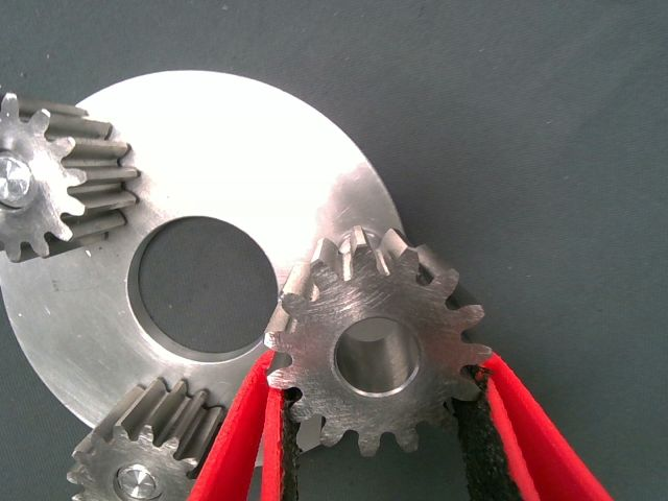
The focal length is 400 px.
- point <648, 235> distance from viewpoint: 13.0 cm
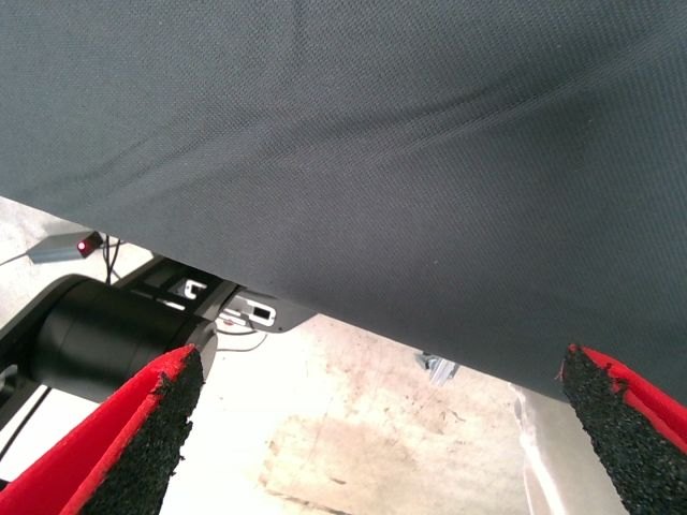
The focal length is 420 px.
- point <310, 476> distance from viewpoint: 206.8 cm
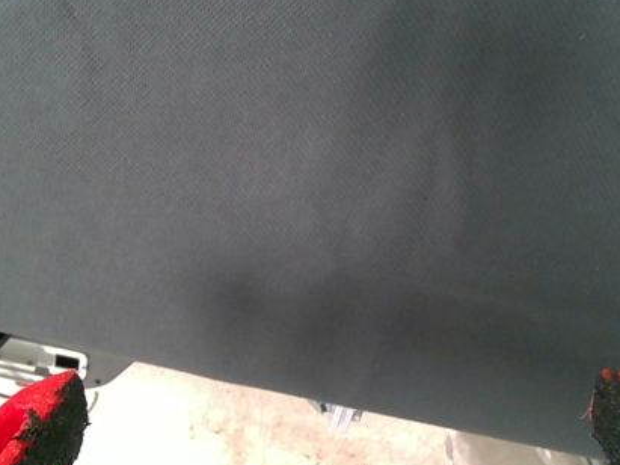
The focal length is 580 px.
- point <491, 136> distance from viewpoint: 13.3 cm
